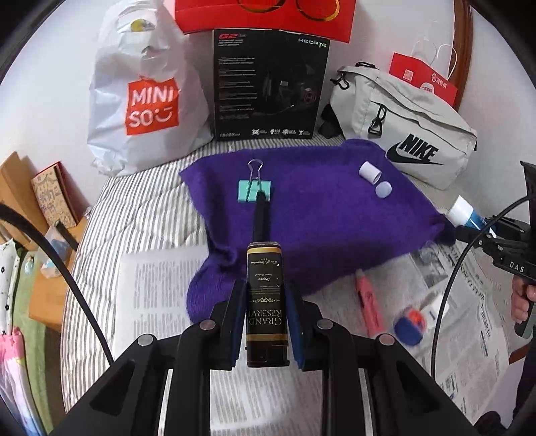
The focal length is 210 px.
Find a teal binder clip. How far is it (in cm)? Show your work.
Pixel: (248, 189)
Edges: (240, 179), (269, 181)
Apparent size = sqrt((269 - 240)**2 + (181 - 179)**2) = 29 px
Real size ~ 3.8 cm
Distance from the camera = focal length * real size / apparent size = 210 * 3.8 / 29 = 27.5 cm
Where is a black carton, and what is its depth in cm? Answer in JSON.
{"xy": [268, 74], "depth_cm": 29.0}
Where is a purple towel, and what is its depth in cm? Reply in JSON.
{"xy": [330, 223], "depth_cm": 25.4}
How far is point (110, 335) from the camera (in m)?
0.148
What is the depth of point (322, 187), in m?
0.299
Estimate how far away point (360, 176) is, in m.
0.328
